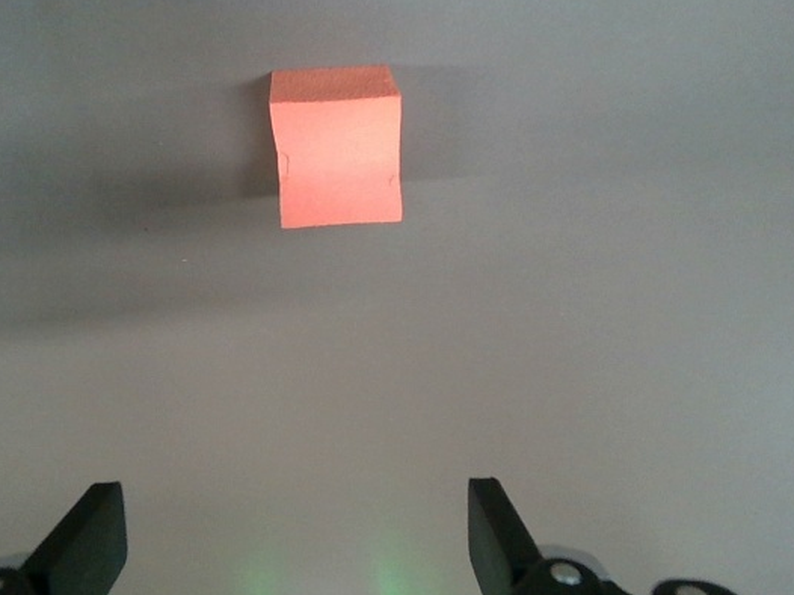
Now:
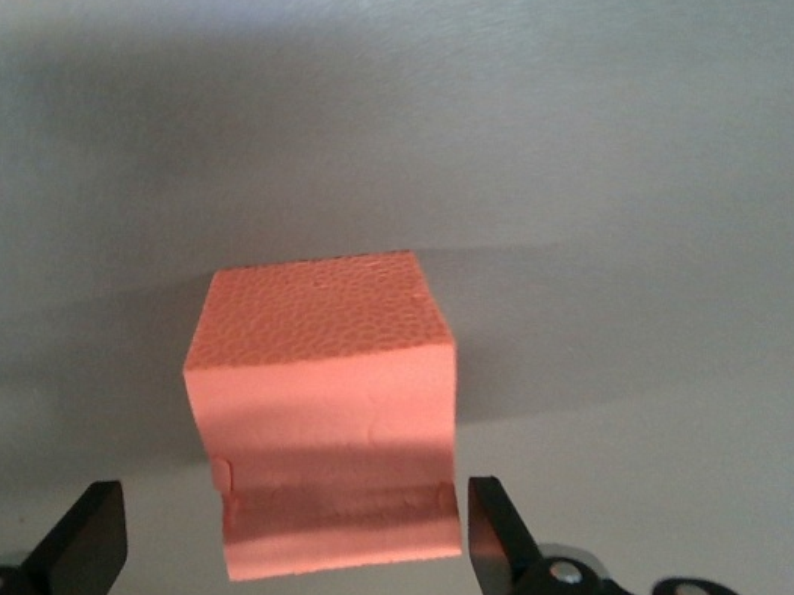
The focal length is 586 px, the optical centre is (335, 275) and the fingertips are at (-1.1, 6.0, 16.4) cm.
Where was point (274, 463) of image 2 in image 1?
[310, 158]
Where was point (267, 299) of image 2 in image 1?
[306, 81]
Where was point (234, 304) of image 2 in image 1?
[288, 82]
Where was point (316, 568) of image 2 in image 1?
[326, 223]
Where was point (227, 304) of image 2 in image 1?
[284, 82]
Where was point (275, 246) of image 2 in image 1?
[308, 57]
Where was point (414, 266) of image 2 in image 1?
[387, 71]
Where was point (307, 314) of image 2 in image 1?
[328, 86]
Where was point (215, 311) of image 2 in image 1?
[278, 85]
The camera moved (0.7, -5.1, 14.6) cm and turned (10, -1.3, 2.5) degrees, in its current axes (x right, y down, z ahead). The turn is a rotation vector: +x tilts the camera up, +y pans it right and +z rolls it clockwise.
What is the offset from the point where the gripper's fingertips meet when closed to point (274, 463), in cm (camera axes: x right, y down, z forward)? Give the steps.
Match in image 1: (310, 158)
Lens distortion: small
Without the rotation = (310, 158) rotated by (-10, 1.3, -2.5) degrees = (321, 263)
Parallax in y = 263 - 463 = -200 px
Pixels from centre = 263 - 275 = -12 px
Depth = (focal length * move down - pixels from centre * move ahead) / parallax = (586 * (-5.1) - (-12) * 14.6) / (-200) = (-2988.6 - (-175.2)) / (-200) = -2813.4 / (-200) = 14.1 cm
Right of the camera = (x - centre x) * depth / focal length = (274 - 335) * 14.1 / 586 = -1.5 cm
Down from the camera = (y - centre y) * depth / focal length = (463 - 275) * 14.1 / 586 = 4.5 cm
Offset = (right, down, depth) - fingertips = (-1.5, 4.5, 14.1) - (-1.1, 6.0, 16.4) = (-0.4, -1.5, -2.3) cm
Between the fingers? maybe
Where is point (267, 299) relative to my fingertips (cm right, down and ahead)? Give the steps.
Match in image 1: (306, 81)
Lens distortion: small
Without the rotation = (306, 81) rotated by (-10, 1.3, -2.5) degrees = (314, 191)
Parallax in y = 191 - 299 = -108 px
Pixels from centre = 191 - 275 = -84 px
Depth = (focal length * move down - pixels from centre * move ahead) / parallax = (586 * (-5.1) - (-84) * 14.6) / (-108) = (-2988.6 - (-1226.4)) / (-108) = -1762.2 / (-108) = 16.3 cm
Right of the camera = (x - centre x) * depth / focal length = (267 - 335) * 16.3 / 586 = -1.9 cm
Down from the camera = (y - centre y) * depth / focal length = (299 - 275) * 16.3 / 586 = 0.7 cm
Offset = (right, down, depth) - fingertips = (-1.9, 0.7, 16.3) - (-1.1, 6.0, 16.4) = (-0.8, -5.3, -0.1) cm
Between the fingers? no
